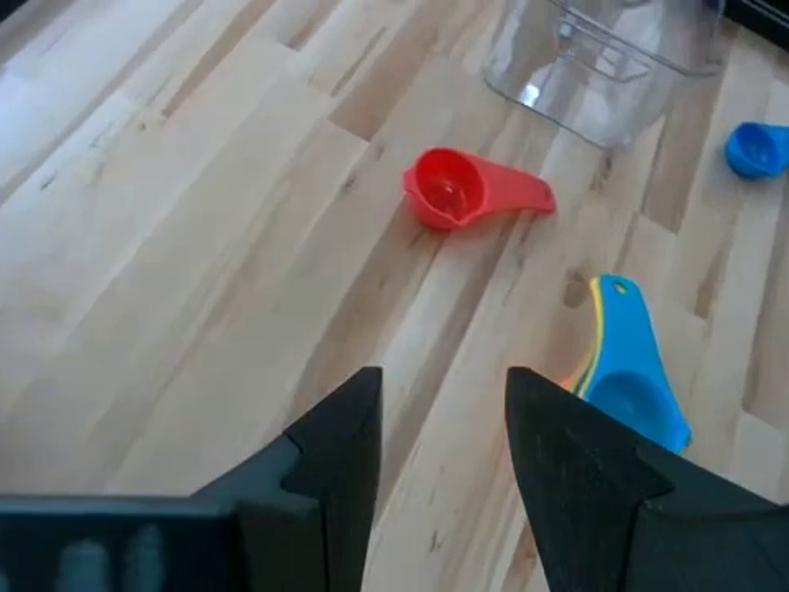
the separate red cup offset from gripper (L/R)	3 cm right.
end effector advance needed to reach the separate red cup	32 cm.
